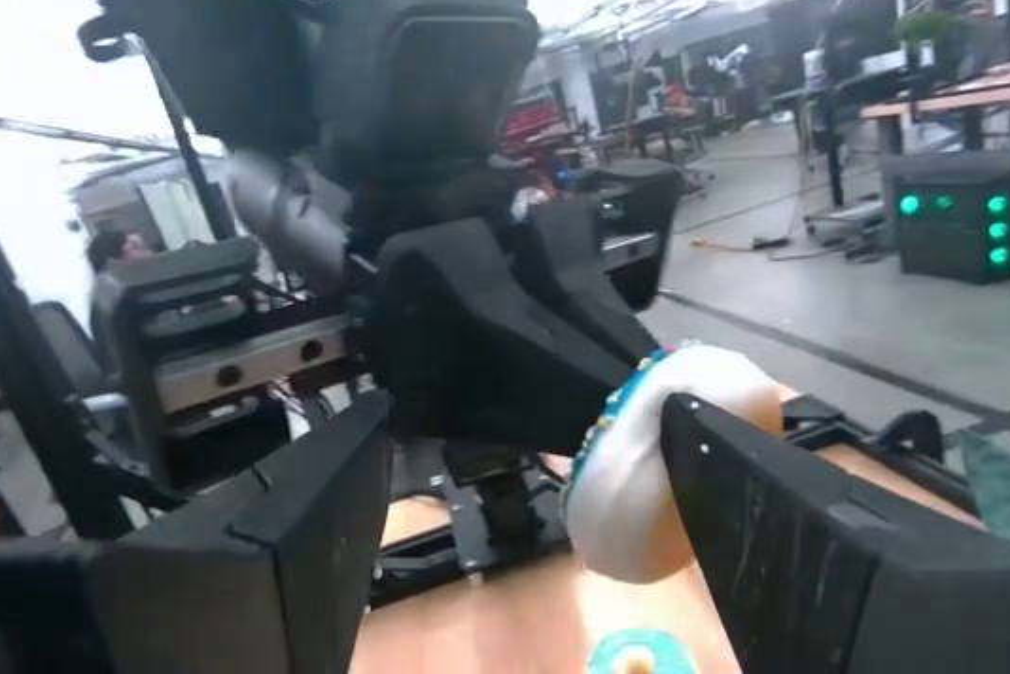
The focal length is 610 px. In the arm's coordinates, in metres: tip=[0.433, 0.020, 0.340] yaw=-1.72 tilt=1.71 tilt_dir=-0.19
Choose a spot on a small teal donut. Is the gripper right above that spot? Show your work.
Small teal donut: at (651, 638)
Spot straight below the gripper: (554, 500)
Gap right in the picture ≈ 0.035 m
Gap up in the picture ≈ 0.288 m (measured in the arm's xy plane; from this camera angle, the point appears below the landing spot)
Picture right, in the arm's axes = (cos(yaw), sin(yaw)) = (cos(-1.72), sin(-1.72)) = (-0.149, -0.989)
Picture up, in the arm's axes = (-sin(yaw), cos(yaw)) = (0.989, -0.149)
Move = gap right × picture right + gap up × picture up = 0.035 × (-0.149, -0.989) + 0.288 × (0.989, -0.149) = (0.280, -0.078) m
Target = tip + move = (0.433, 0.020) + (0.280, -0.078) = (0.713, -0.058) m
Distance to move = √(0.280² + (-0.078)²) = 0.291 m
Lined up (within 0.02 m)? 0.291 ≥ 0.02, so no
